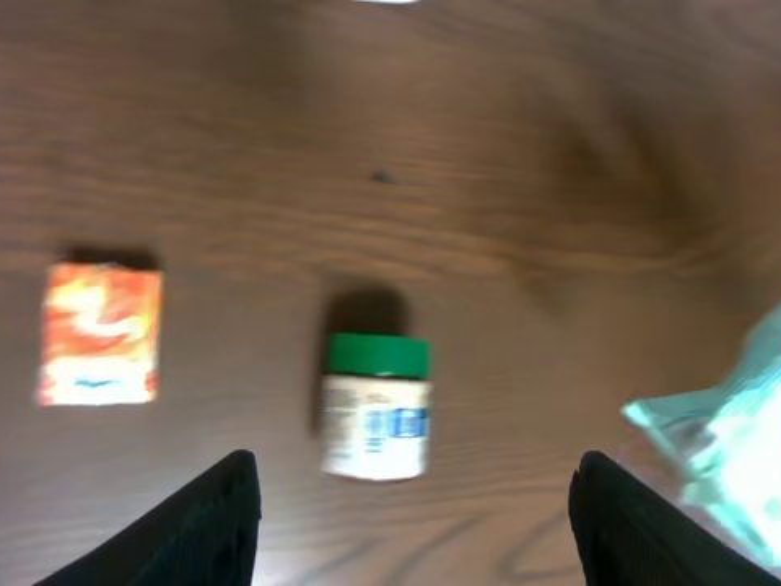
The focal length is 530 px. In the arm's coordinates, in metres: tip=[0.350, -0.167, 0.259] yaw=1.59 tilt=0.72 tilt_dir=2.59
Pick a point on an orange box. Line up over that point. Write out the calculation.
Orange box: pixel (103, 332)
Where the gripper would land: (229, 395)
Gap right in the picture ≈ -0.070 m
Gap up in the picture ≈ 0.035 m
Picture right, in the arm's axes = (cos(yaw), sin(yaw)) = (cos(1.59), sin(1.59)) = (-0.019, 1.000)
Picture up, in the arm's axes = (-sin(yaw), cos(yaw)) = (-1.000, -0.019)
Move = gap right × picture right + gap up × picture up = -0.070 × (-0.019, 1.000) + 0.035 × (-1.000, -0.019) = (-0.034, -0.071) m
Goal = tip + move = (0.350, -0.167) + (-0.034, -0.071) = (0.316, -0.238) m
Distance to move = √((-0.034)² + (-0.071)²) = 0.079 m
Lined up before moving (within 0.02 m)? 0.079 ≥ 0.02, so no
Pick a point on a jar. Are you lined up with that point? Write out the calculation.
Jar: pixel (375, 409)
Where the gripper would land: (229, 395)
Gap right in the picture ≈ 0.073 m
Gap up in the picture ≈ -0.004 m
Picture right, in the arm's axes = (cos(yaw), sin(yaw)) = (cos(1.59), sin(1.59)) = (-0.019, 1.000)
Picture up, in the arm's axes = (-sin(yaw), cos(yaw)) = (-1.000, -0.019)
Move = gap right × picture right + gap up × picture up = 0.073 × (-0.019, 1.000) + (-0.004) × (-1.000, -0.019) = (0.003, 0.073) m
Goal = tip + move = (0.350, -0.167) + (0.003, 0.073) = (0.353, -0.094) m
Distance to move = √(0.003² + 0.073²) = 0.073 m
Lined up (within 0.02 m)? 0.073 ≥ 0.02, so no
